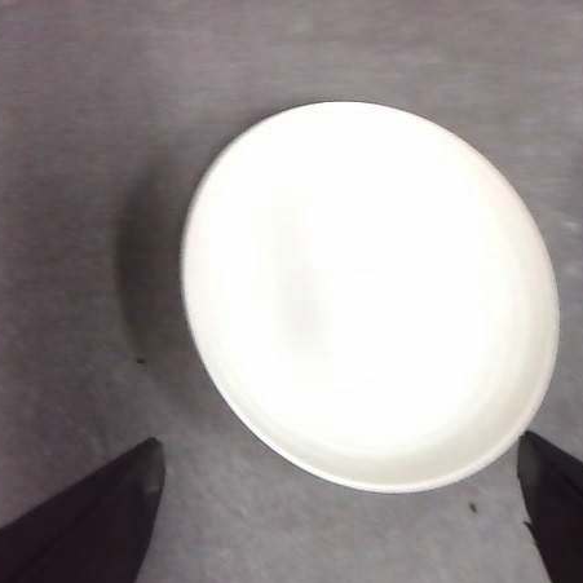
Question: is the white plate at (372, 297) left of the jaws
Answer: no

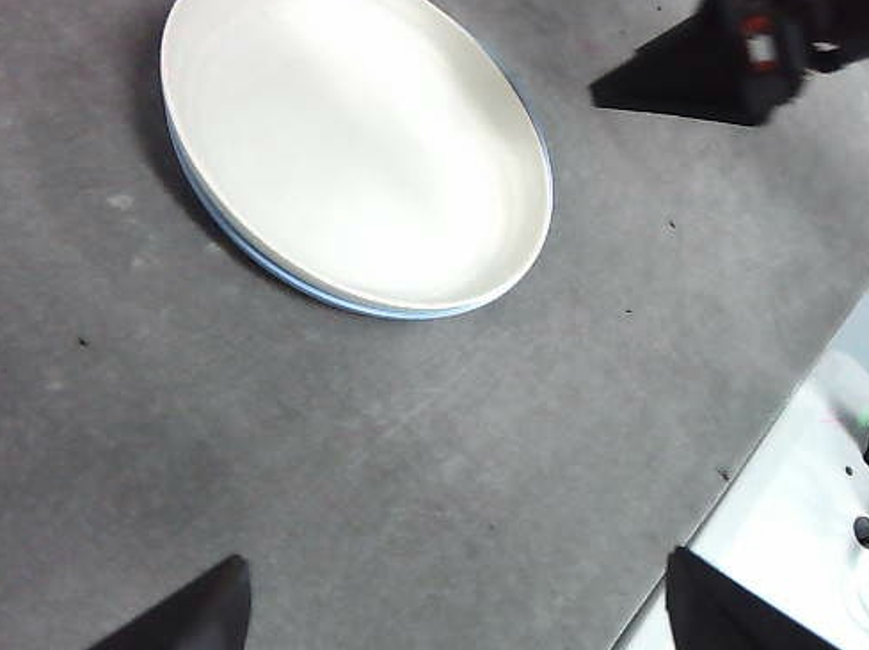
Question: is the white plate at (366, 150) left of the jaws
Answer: yes

